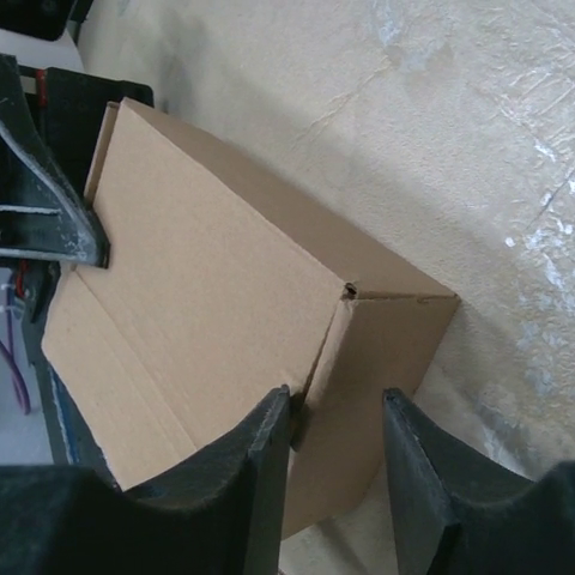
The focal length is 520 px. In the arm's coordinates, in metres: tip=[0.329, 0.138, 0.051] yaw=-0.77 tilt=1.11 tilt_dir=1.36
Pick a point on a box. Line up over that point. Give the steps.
Box: pixel (248, 298)
Where the gripper would land: (338, 386)
Gap right in the picture ≈ -0.034 m
Gap up in the picture ≈ 0.025 m
Picture right, in the arm's axes = (cos(yaw), sin(yaw)) = (cos(-0.77), sin(-0.77)) = (0.718, -0.696)
Picture up, in the arm's axes = (-sin(yaw), cos(yaw)) = (0.696, 0.718)
Move = gap right × picture right + gap up × picture up = -0.034 × (0.718, -0.696) + 0.025 × (0.696, 0.718) = (-0.007, 0.042) m
Goal = tip + move = (0.329, 0.138) + (-0.007, 0.042) = (0.322, 0.180) m
Length of the move = √((-0.007)² + 0.042²) = 0.043 m
Lined up before moving (within 0.02 m)? 0.043 ≥ 0.02, so no
